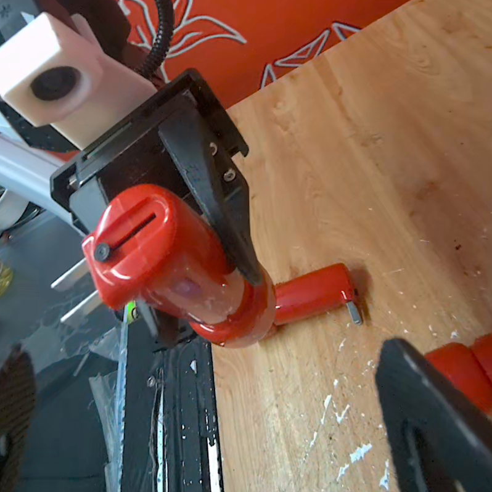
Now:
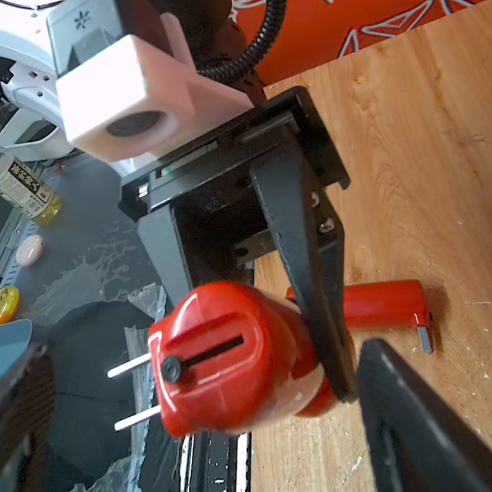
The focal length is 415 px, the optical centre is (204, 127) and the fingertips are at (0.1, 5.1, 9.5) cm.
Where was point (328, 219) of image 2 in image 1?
[229, 169]
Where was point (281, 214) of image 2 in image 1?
[186, 160]
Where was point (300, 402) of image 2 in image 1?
[223, 305]
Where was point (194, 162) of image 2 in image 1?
[113, 140]
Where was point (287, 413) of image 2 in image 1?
[210, 313]
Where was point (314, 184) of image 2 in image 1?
[213, 140]
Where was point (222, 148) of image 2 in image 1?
[136, 124]
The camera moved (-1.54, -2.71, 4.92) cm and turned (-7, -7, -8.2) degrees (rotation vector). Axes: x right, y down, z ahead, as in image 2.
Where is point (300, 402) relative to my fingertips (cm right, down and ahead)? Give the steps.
Same point in image 1: (223, 305)
Lens distortion: small
With the camera's turn undone = (223, 305) rotated by (7, 7, 8.2) degrees = (251, 254)
Shift in y = 254 - 402 = -148 px
Pixels from centre = 254 - 127 = 127 px
Depth = (focal length * move down - pixels from centre * move ahead) / shift = (415 * (-2.71) - 127 * 4.92) / (-148) = (-1124.65 - 624.84) / (-148) = -1749.49 / (-148) = 11.8 cm
Right of the camera ≈ 2.7 cm
Down from the camera ≈ 7.3 cm
Offset = (right, down, depth) - fingertips = (2.7, 7.3, 11.8) - (0.1, 5.1, 9.5) = (2.6, 2.2, 2.3) cm
Would the fingertips close on that exact spot? no
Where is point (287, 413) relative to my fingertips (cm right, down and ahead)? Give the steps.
Same point in image 1: (210, 313)
Lens distortion: small
With the camera's turn undone = (210, 313) rotated by (7, 7, 8.2) degrees = (237, 258)
Shift in y = 258 - 413 = -155 px
Pixels from centre = 258 - 127 = 131 px
Depth = (focal length * move down - pixels from centre * move ahead) / shift = (415 * (-2.71) - 131 * 4.92) / (-155) = (-1124.65 - 644.52) / (-155) = -1769.17 / (-155) = 11.4 cm
Right of the camera ≈ 2.3 cm
Down from the camera ≈ 7.3 cm
Offset = (right, down, depth) - fingertips = (2.3, 7.3, 11.4) - (0.1, 5.1, 9.5) = (2.2, 2.2, 1.9) cm
Would the fingertips close on that exact spot? no
